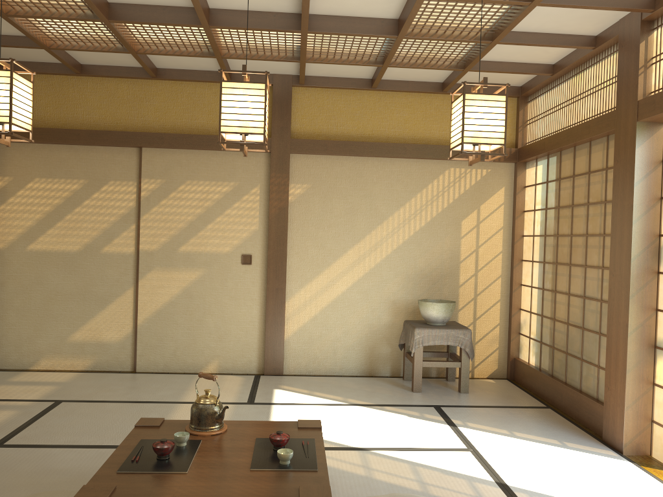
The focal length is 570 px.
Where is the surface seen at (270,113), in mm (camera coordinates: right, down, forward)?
(-613, -1352, 5750)

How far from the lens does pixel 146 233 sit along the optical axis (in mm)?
5698

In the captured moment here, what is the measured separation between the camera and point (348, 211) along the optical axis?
5.82 metres

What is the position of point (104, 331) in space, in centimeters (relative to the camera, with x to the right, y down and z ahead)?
(-226, 83, 571)

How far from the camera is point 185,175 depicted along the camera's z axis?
571 centimetres

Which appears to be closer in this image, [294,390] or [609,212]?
[609,212]

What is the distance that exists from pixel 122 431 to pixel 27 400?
3.85 ft

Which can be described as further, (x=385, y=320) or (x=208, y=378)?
(x=385, y=320)

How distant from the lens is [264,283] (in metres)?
5.78

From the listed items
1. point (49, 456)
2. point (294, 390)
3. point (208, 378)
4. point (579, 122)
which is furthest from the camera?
point (294, 390)

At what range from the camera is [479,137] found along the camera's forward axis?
2787 mm

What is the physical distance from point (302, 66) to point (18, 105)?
2.83 m

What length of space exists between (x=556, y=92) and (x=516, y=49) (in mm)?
738

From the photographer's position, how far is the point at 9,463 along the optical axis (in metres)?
3.37

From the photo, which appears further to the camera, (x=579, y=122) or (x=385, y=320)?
(x=385, y=320)

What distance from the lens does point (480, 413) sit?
4.65 meters

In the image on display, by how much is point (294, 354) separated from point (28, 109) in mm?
3643

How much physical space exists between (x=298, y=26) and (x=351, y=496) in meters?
3.20

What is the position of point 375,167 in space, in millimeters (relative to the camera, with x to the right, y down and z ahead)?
(444, -818, 5828)

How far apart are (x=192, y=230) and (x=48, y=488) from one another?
10.0 ft

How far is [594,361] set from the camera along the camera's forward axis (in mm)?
4419

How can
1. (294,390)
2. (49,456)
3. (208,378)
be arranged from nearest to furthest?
1. (208,378)
2. (49,456)
3. (294,390)

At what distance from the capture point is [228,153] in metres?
5.74
